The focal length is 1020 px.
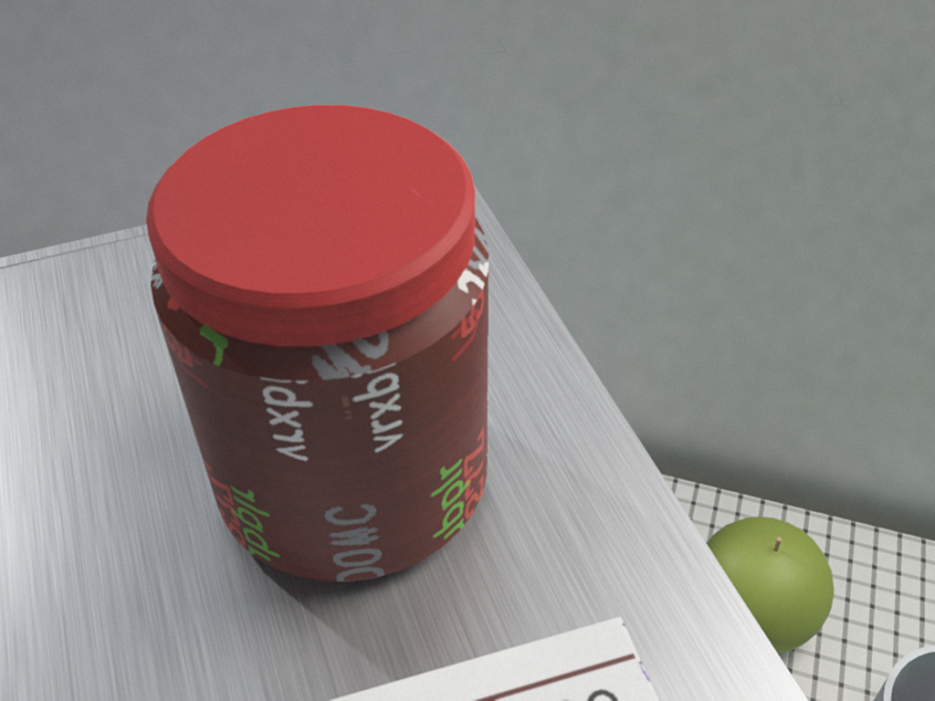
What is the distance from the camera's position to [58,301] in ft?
1.157

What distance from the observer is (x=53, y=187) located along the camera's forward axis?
704mm

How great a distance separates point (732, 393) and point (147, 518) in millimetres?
432

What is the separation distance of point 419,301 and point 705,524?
0.482m

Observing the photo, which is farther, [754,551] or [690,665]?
[754,551]

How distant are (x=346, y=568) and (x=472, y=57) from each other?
33.9 cm

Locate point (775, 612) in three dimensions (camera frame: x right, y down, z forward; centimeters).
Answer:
(16.4, 14.0, 54.2)

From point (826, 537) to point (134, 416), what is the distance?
18.69 inches

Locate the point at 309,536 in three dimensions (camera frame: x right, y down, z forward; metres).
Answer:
(-0.039, 0.046, 0.252)

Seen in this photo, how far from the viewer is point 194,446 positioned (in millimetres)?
307

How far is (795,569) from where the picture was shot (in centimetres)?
54.7

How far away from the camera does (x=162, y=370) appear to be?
1.080ft

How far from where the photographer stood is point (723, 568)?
1.829ft

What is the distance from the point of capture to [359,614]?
26.6 centimetres

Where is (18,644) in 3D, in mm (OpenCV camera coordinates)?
(-115, 76, 261)

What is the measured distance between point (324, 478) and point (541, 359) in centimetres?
11.5

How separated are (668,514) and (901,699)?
11.79 inches

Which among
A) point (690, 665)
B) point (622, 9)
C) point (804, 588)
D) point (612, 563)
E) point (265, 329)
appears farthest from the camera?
point (804, 588)

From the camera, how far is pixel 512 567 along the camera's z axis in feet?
0.906

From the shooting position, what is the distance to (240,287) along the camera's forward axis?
0.202 metres

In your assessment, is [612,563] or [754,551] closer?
[612,563]

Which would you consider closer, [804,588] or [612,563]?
[612,563]

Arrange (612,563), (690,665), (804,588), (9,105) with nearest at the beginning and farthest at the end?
(690,665) → (612,563) → (804,588) → (9,105)
